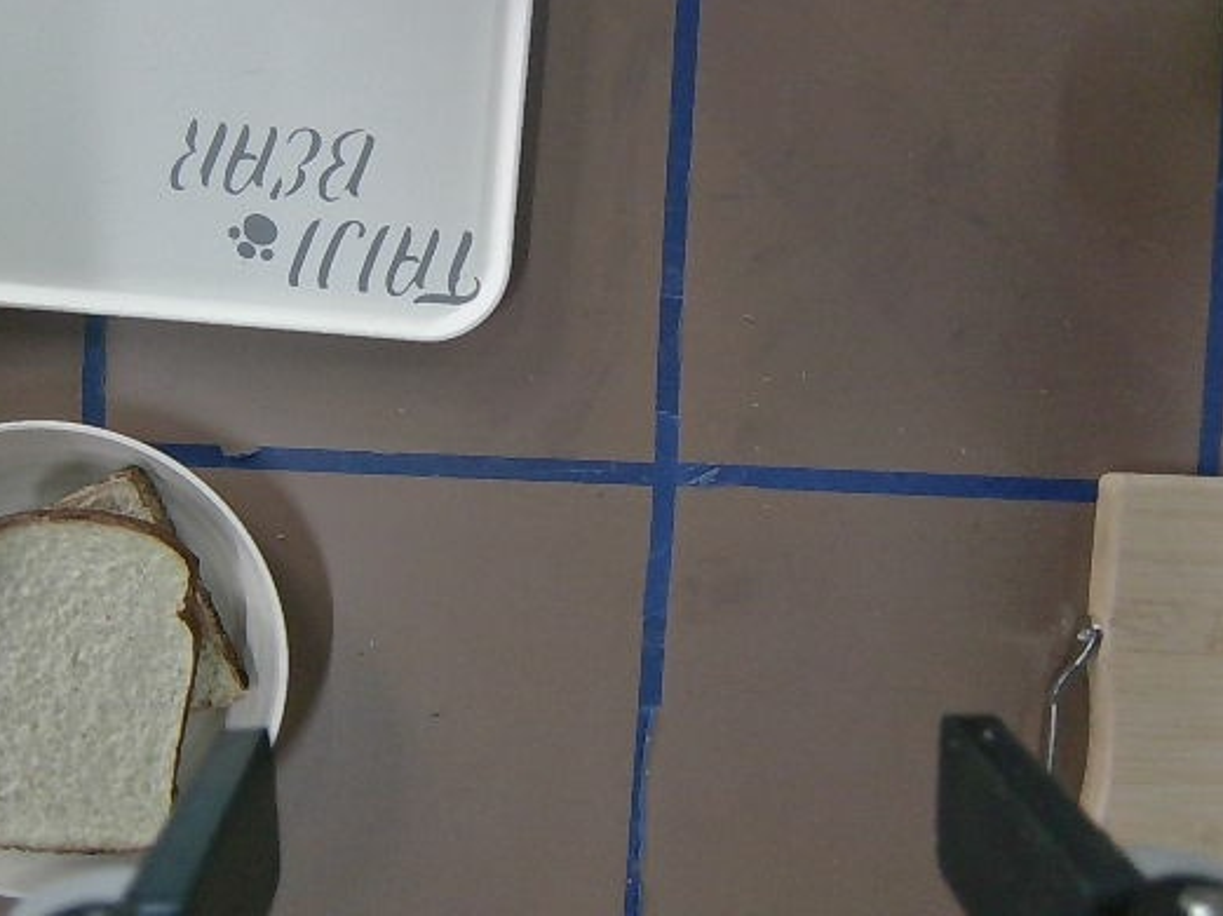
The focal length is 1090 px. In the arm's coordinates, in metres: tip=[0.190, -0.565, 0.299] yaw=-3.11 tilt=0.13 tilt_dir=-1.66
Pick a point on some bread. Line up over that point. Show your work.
Bread: pixel (57, 670)
Where the gripper would land: (540, 498)
Error right in the image ≈ -0.193 m
Error up in the image ≈ -0.060 m
Image right, in the arm's axes = (cos(yaw), sin(yaw)) = (cos(-3.11), sin(-3.11)) = (-1.000, -0.032)
Image up, in the arm's axes = (-sin(yaw), cos(yaw)) = (0.032, -1.000)
Move = error right · image right + error up · image up = -0.193 · (-1.000, -0.032) + (-0.060) · (0.032, -1.000) = (0.191, 0.066) m
New position = tip + move = (0.190, -0.565) + (0.191, 0.066) = (0.381, -0.499) m
Length of the move = √(0.191² + 0.066²) = 0.202 m
Already lined up (within 0.02 m)? 0.202 ≥ 0.02, so no
